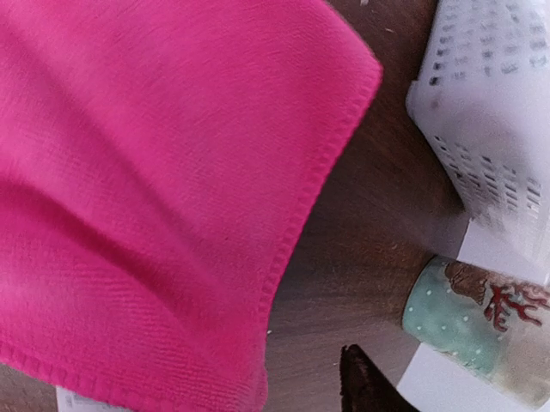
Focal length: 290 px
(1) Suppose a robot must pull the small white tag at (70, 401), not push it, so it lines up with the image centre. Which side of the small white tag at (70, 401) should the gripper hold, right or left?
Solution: right
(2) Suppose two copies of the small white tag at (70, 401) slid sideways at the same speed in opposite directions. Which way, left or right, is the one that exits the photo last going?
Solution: right
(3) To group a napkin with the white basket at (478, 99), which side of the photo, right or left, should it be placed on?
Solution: right
